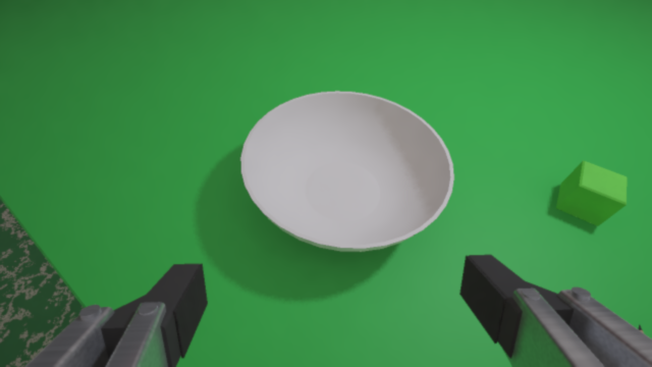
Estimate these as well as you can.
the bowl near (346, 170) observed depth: 36.6 cm
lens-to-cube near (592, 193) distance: 31.7 cm
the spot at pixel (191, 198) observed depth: 33.8 cm
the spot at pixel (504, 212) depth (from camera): 34.4 cm
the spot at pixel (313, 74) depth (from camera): 49.1 cm
